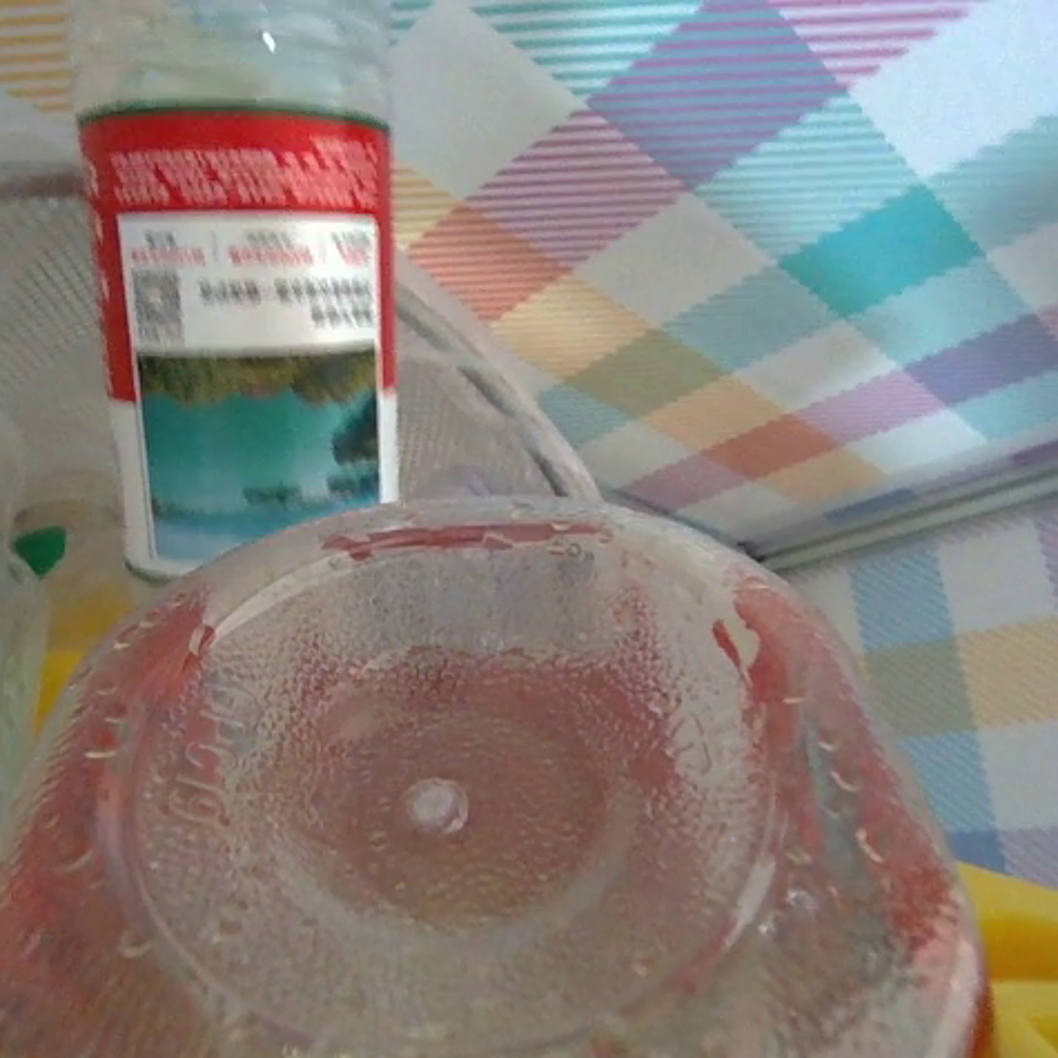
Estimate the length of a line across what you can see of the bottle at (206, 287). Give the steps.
Physical size: about 5.7 cm
Edge pixels: (101, 290), (393, 283)
Size in the image = sqrt((393 - 101)^2 + (290 - 283)^2) = 292 px
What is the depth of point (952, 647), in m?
0.818
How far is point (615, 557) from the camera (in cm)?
8.2
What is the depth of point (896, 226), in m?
0.496
